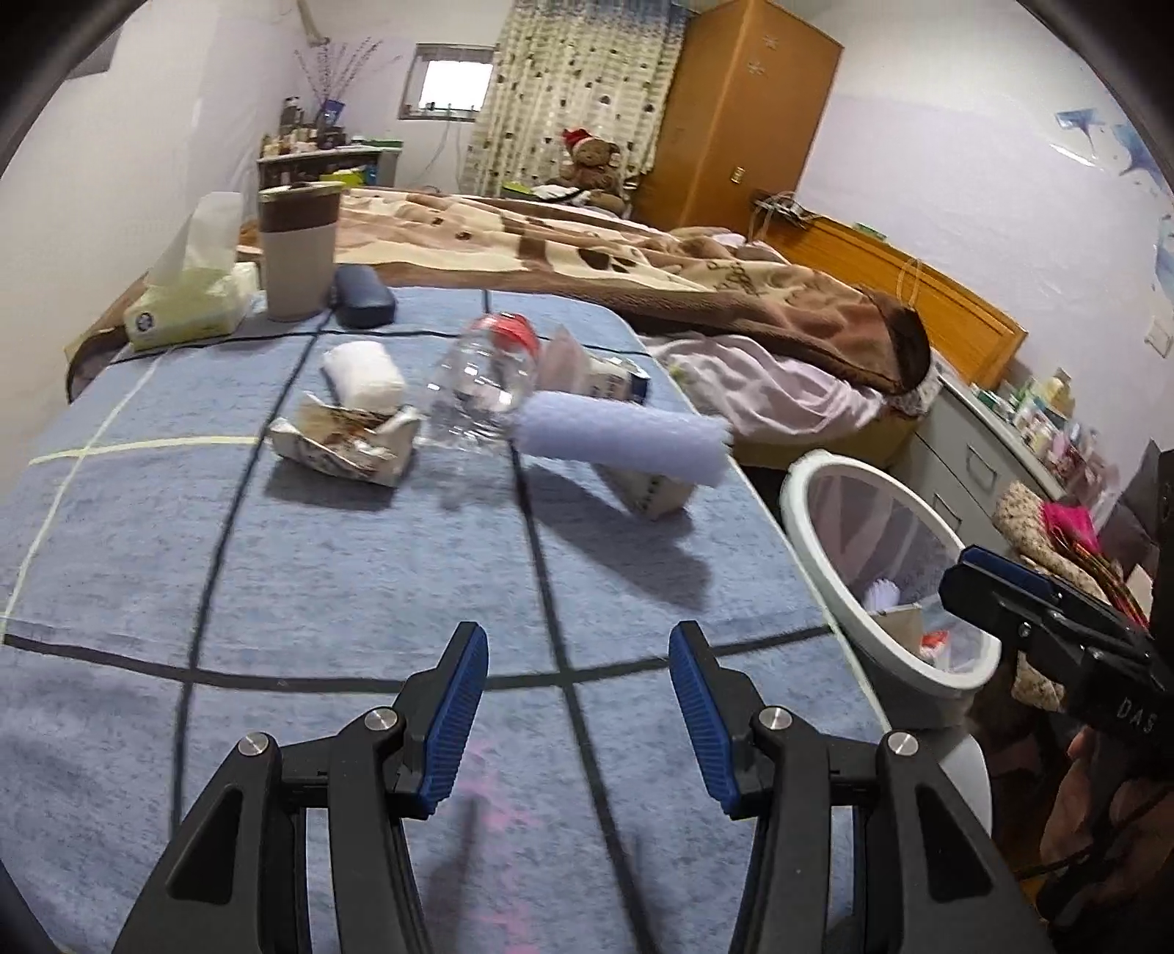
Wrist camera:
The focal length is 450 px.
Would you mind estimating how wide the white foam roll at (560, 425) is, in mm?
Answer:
35 millimeters
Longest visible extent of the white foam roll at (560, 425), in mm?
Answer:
110 millimeters
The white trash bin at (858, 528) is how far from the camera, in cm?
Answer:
40.7 centimeters
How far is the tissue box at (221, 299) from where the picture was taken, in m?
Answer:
0.281 meters
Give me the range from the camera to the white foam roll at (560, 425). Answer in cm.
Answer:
23.1 centimeters
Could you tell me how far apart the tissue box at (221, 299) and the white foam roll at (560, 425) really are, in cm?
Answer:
36.0 centimeters
